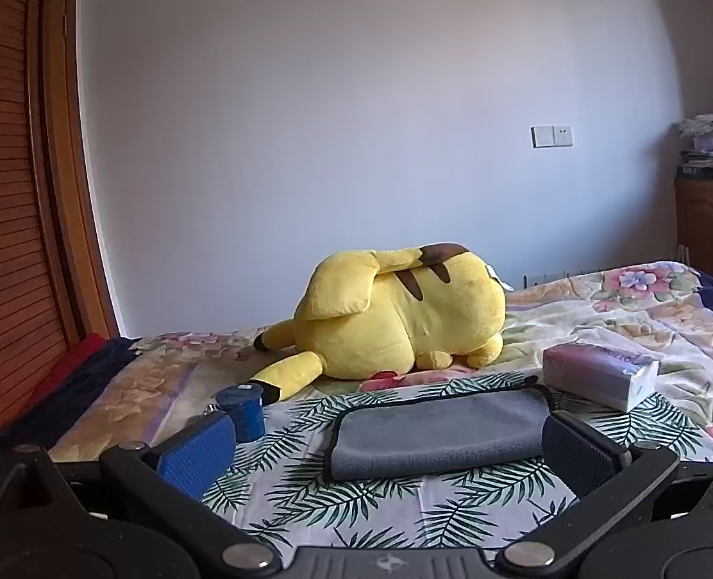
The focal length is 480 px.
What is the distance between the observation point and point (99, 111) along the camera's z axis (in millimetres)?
1798

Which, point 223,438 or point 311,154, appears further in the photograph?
point 311,154

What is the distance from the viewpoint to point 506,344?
915 mm

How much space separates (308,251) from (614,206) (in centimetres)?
130.2

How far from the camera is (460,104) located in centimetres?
173.9

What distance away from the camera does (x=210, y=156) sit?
6.021ft

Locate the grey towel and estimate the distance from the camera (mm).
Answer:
(438, 431), 588 mm

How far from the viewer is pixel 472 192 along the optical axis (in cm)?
181.8

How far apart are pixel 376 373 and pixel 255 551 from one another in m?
0.776

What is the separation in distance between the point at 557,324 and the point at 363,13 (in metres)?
1.439

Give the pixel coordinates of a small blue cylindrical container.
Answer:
(242, 410)

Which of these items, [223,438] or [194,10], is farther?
[194,10]

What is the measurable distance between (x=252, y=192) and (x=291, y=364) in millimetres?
1219

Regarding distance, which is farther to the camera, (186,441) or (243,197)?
(243,197)

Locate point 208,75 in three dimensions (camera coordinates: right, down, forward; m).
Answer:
(-0.621, -0.878, 1.754)

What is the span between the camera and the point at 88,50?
68.17 inches

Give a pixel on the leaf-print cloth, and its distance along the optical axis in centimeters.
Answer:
(387,502), 47.7 centimeters

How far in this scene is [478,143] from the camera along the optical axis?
177.2 cm

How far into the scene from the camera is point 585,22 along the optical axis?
1.610 meters

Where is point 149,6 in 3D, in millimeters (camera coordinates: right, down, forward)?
(-929, -1239, 1681)

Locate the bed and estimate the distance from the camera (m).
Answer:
[675,321], 0.844 m
